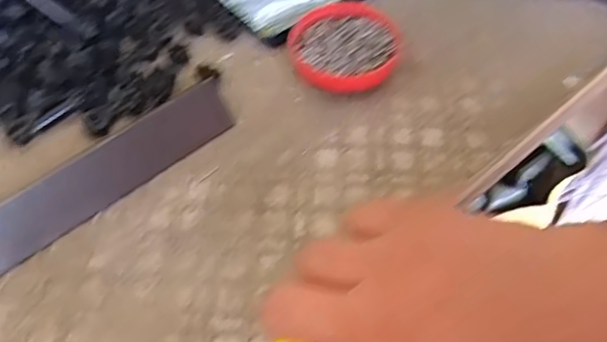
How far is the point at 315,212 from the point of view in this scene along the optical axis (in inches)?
14.02

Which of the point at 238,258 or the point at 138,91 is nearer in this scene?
the point at 238,258

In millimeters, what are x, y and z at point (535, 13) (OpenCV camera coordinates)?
(189, -128, 472)

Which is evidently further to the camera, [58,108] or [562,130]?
[562,130]

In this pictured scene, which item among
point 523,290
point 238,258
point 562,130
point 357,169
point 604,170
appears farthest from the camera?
point 604,170

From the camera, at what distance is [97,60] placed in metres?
0.409

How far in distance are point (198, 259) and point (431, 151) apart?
0.168 metres

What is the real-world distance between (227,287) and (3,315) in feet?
0.415

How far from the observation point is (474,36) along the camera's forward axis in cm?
45.8

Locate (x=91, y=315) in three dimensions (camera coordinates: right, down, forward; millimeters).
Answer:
(-119, 81, 318)

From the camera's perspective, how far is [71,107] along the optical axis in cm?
39.9

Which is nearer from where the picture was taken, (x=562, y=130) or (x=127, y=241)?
(x=127, y=241)

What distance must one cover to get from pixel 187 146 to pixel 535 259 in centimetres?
25.3

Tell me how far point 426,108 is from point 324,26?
0.344ft

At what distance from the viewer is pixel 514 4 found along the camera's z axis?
47.8 centimetres

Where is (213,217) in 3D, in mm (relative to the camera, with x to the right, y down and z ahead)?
(-56, 29, 353)

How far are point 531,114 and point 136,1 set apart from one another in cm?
31.2

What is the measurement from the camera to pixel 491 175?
14.81 inches

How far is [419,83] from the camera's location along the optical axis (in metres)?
0.418

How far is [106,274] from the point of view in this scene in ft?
1.089

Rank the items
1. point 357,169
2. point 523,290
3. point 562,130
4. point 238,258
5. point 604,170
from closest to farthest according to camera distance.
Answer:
point 523,290, point 238,258, point 357,169, point 562,130, point 604,170

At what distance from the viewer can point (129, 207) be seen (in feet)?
1.181

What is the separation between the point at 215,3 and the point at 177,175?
0.163m
